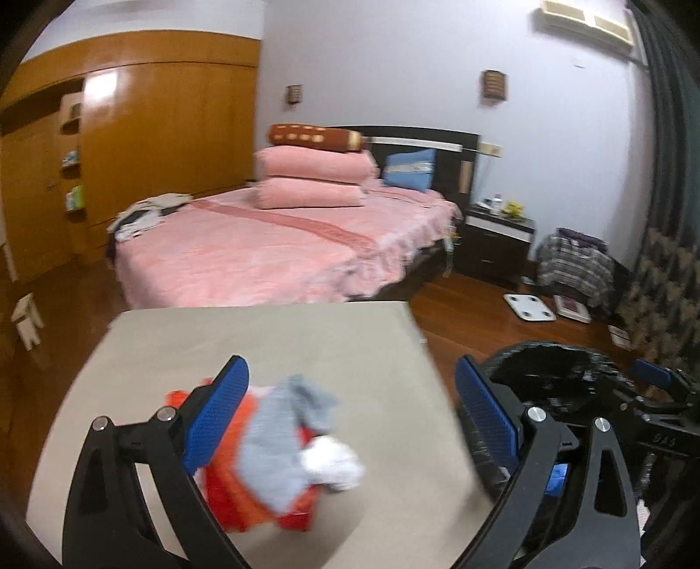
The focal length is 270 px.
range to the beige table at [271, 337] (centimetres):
40.5
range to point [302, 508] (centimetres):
17.0
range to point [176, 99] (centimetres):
196.9
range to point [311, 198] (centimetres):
135.1
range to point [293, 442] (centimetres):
20.5
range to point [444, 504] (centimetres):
18.3
